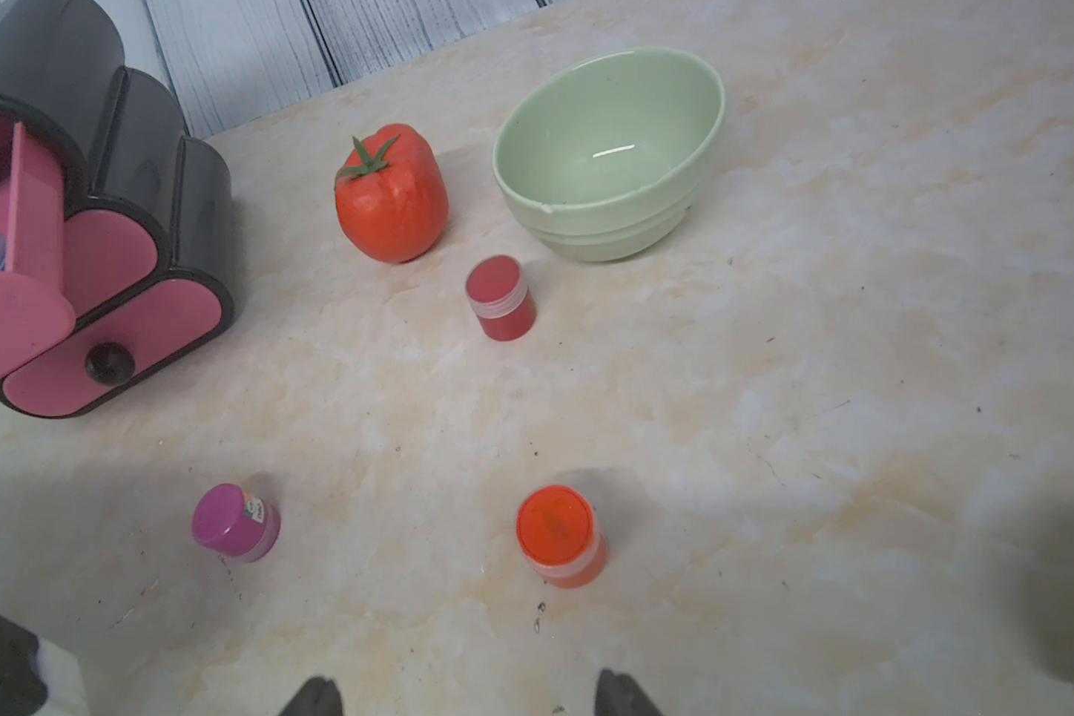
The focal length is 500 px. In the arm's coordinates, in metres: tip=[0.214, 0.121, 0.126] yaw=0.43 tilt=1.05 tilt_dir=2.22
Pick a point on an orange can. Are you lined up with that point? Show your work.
Orange can: at (561, 536)
Where the gripper would land if lowered vertically: (583, 704)
Error right in the picture ~ 0.002 m
Error up in the picture ~ 0.051 m
Picture right, in the arm's axes = (cos(yaw), sin(yaw)) = (cos(0.43), sin(0.43)) = (0.909, 0.417)
Picture up, in the arm's axes = (-sin(yaw), cos(yaw)) = (-0.417, 0.909)
Move = error right * picture right + error up * picture up = 0.002 * (0.909, 0.417) + 0.051 * (-0.417, 0.909) = (-0.019, 0.047) m
New position = tip + move = (0.214, 0.121) + (-0.019, 0.047) = (0.195, 0.168) m
Distance to move = sqrt((-0.019)**2 + 0.047**2) = 0.051 m
Lined up (within 0.02 m)? 0.051 >= 0.02, so no
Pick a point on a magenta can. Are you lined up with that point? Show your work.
Magenta can: at (234, 518)
Where the gripper would land if lowered vertically: (583, 704)
Error right in the picture ~ -0.162 m
Error up in the picture ~ 0.076 m
Picture right, in the arm's axes = (cos(yaw), sin(yaw)) = (cos(0.43), sin(0.43)) = (0.909, 0.417)
Picture up, in the arm's axes = (-sin(yaw), cos(yaw)) = (-0.417, 0.909)
Move = error right * picture right + error up * picture up = -0.162 * (0.909, 0.417) + 0.076 * (-0.417, 0.909) = (-0.179, 0.002) m
New position = tip + move = (0.214, 0.121) + (-0.179, 0.002) = (0.035, 0.123) m
Distance to move = sqrt((-0.179)**2 + 0.002**2) = 0.179 m
Lined up (within 0.02 m)? 0.179 >= 0.02, so no
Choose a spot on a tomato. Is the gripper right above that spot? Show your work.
Tomato: at (392, 199)
Where the gripper would land if lowered vertically: (583, 704)
Error right in the picture ~ -0.078 m
Error up in the picture ~ 0.243 m
Picture right, in the arm's axes = (cos(yaw), sin(yaw)) = (cos(0.43), sin(0.43)) = (0.909, 0.417)
Picture up, in the arm's axes = (-sin(yaw), cos(yaw)) = (-0.417, 0.909)
Move = error right * picture right + error up * picture up = -0.078 * (0.909, 0.417) + 0.243 * (-0.417, 0.909) = (-0.172, 0.188) m
New position = tip + move = (0.214, 0.121) + (-0.172, 0.188) = (0.042, 0.309) m
Distance to move = sqrt((-0.172)**2 + 0.188**2) = 0.255 m
Lined up (within 0.02 m)? 0.255 >= 0.02, so no
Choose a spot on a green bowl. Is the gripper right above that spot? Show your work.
Green bowl: at (605, 147)
Where the gripper would land if lowered vertically: (583, 704)
Error right in the picture ~ 0.047 m
Error up in the picture ~ 0.267 m
Picture right, in the arm's axes = (cos(yaw), sin(yaw)) = (cos(0.43), sin(0.43)) = (0.909, 0.417)
Picture up, in the arm's axes = (-sin(yaw), cos(yaw)) = (-0.417, 0.909)
Move = error right * picture right + error up * picture up = 0.047 * (0.909, 0.417) + 0.267 * (-0.417, 0.909) = (-0.069, 0.262) m
New position = tip + move = (0.214, 0.121) + (-0.069, 0.262) = (0.145, 0.383) m
Distance to move = sqrt((-0.069)**2 + 0.262**2) = 0.271 m
Lined up (within 0.02 m)? 0.271 >= 0.02, so no
